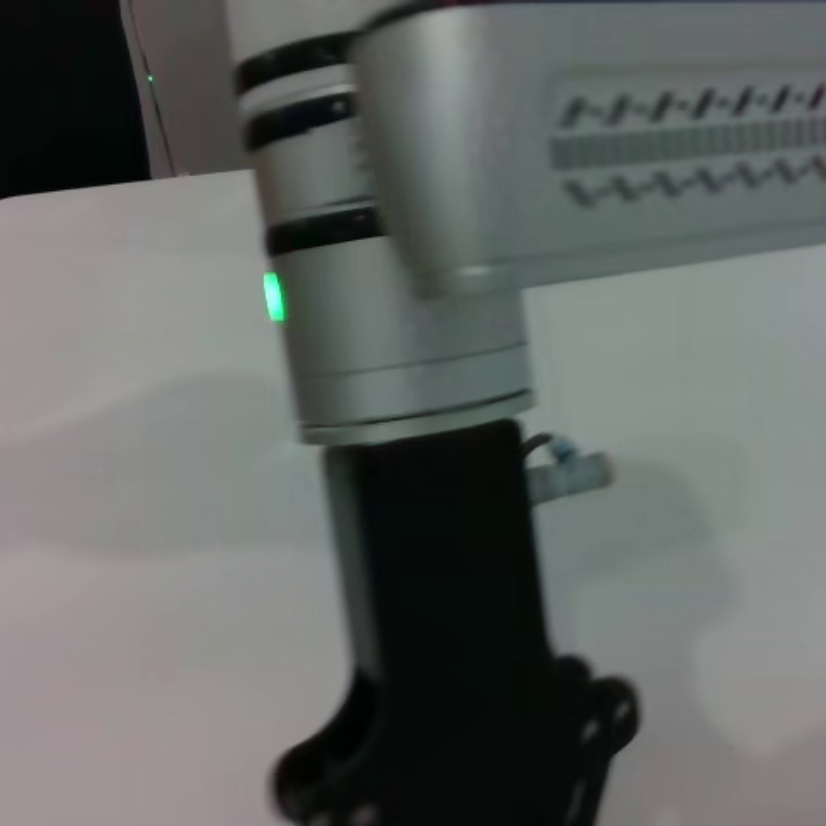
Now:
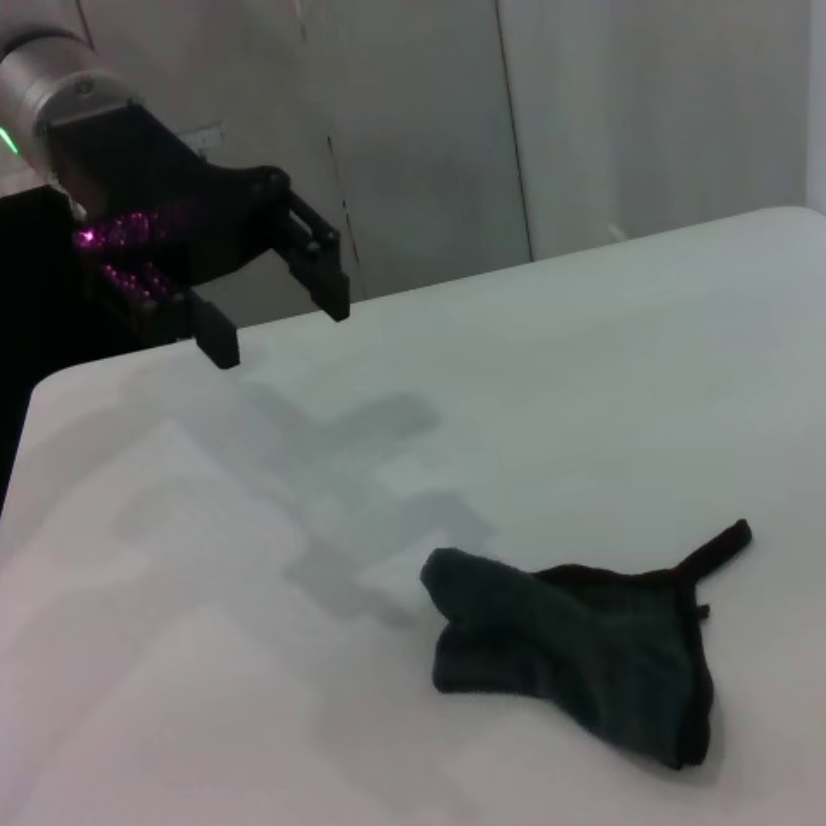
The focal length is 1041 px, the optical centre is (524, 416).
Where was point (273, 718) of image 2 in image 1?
[174, 633]
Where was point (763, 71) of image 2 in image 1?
out of view
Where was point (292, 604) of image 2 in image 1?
[212, 505]
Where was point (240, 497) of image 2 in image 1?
[173, 374]
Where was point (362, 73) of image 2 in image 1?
out of view
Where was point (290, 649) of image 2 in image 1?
[203, 556]
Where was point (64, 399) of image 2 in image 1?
out of view
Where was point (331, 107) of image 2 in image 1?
out of view
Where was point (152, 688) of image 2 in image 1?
[49, 583]
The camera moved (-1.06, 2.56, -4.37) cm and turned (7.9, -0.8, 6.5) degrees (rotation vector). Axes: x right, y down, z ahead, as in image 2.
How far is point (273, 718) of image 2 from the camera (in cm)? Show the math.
In image 1: (174, 633)
Lens distortion: small
With the camera's turn undone = (174, 633) rotated by (-7.9, 0.8, -6.5) degrees = (212, 826)
Shift in y = 826 - 718 = 108 px
Pixels from centre = 826 - 416 = 410 px
Depth = (focal length · move down - pixels from centre · move ahead) / shift = (1041 · 2.56 - 410 · (-4.37)) / 108 = (2664.96 - (-1791.7)) / 108 = 4456.66 / 108 = 41.3 cm
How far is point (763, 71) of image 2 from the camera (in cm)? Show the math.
In image 1: out of view, so can't triangulate
Estimated depth ≈ 99.4 cm
